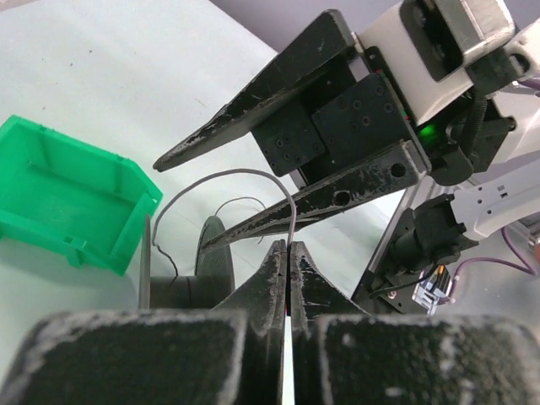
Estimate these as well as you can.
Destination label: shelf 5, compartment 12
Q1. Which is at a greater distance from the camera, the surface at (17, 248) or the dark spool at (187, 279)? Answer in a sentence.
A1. When the surface at (17, 248) and the dark spool at (187, 279) are compared by camera distance, the farther is the surface at (17, 248).

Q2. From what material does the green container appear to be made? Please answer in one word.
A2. Plastic

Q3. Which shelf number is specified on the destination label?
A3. Shelf 5

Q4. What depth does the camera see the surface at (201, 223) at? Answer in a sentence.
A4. The camera is separated from the surface at (201, 223) by 20.5 inches.

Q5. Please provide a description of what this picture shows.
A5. The picture shows black robotic gripper fingers above a pale work surface, with a green open container and a thin curved wire nearby.

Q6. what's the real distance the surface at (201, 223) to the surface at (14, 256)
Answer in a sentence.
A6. The estimated distance from the surface at (14, 256) to the surface at (201, 223) is 8.5 inches.

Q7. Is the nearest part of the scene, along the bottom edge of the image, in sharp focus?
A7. No, the nearest part along the bottom edge appears blurred.

